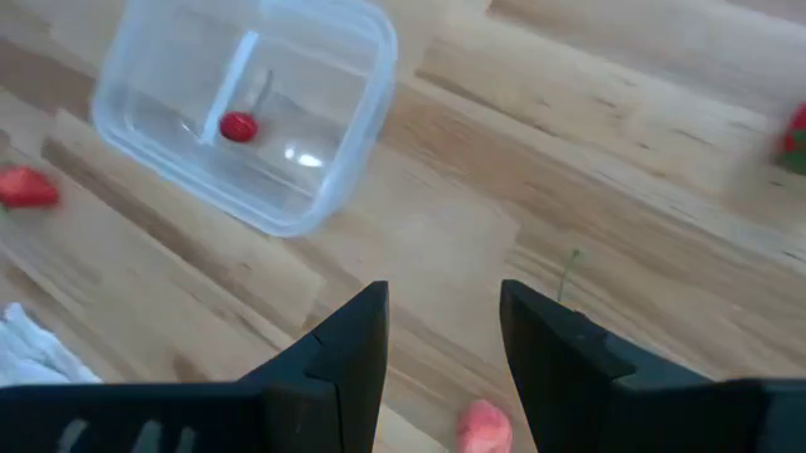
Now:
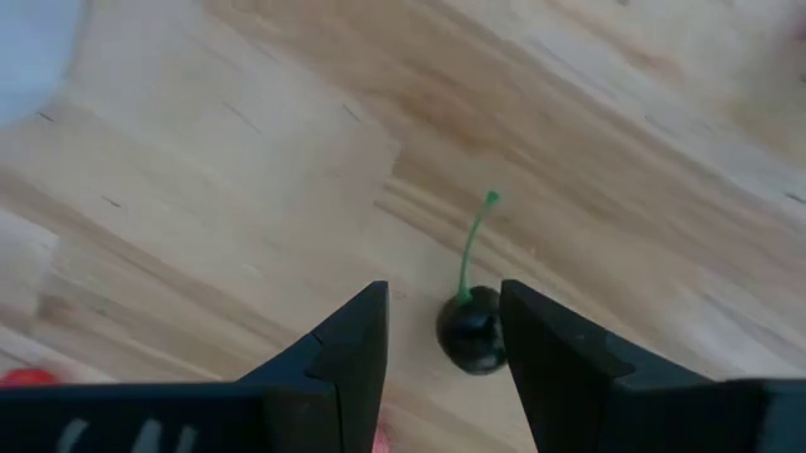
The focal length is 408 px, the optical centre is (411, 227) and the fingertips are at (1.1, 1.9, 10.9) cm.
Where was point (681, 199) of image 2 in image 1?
[707, 257]
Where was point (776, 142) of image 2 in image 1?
[767, 221]
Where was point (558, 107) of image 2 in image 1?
[615, 204]
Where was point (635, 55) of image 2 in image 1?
[656, 174]
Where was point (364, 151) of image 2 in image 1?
[500, 231]
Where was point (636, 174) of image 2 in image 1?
[672, 241]
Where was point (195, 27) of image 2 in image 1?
[416, 171]
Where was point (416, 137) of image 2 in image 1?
[530, 222]
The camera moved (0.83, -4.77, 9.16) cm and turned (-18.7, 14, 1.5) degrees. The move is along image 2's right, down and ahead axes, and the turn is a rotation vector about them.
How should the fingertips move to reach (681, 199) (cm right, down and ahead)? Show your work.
In image 1: (707, 257)
Lens distortion: small
Without the rotation = (707, 257) rotated by (18.7, -14, -1.5) degrees = (580, 120)
Shift in x = 580 - 681 = -101 px
Pixels from centre = 580 - 411 = 169 px
Depth = (focal length × move right - pixels from centre × move ahead) / shift = (408 × 0.83 - 169 × 9.16) / (-101) = (338.64 - 1548.04) / (-101) = -1209.4 / (-101) = 12.0 cm
Right of the camera ≈ 8.1 cm
Down from the camera ≈ -0.8 cm
Offset = (right, down, depth) - fingertips = (8.1, -0.8, 12.0) - (1.1, 1.9, 10.9) = (7.0, -2.7, 1.1) cm
Would the fingertips close on that exact spot? no
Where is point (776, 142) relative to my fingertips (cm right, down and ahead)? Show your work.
In image 1: (767, 221)
Lens distortion: small
Without the rotation = (767, 221) rotated by (18.7, -14, -1.5) degrees = (632, 86)
Shift in x = 632 - 776 = -144 px
Pixels from centre = 632 - 411 = 221 px
Depth = (focal length × move right - pixels from centre × move ahead) / shift = (408 × 0.83 - 221 × 9.16) / (-144) = (338.64 - 2024.36) / (-144) = -1685.72 / (-144) = 11.7 cm
Right of the camera = (x - centre x) × depth / focal length = (776 - 411) × 11.7 / 408 = 10.5 cm
Down from the camera = (y - centre y) × depth / focal length = (142 - 227) × 11.7 / 408 = -2.4 cm
Offset = (right, down, depth) - fingertips = (10.5, -2.4, 11.7) - (1.1, 1.9, 10.9) = (9.4, -4.3, 0.8) cm
Would the fingertips close on that exact spot? no
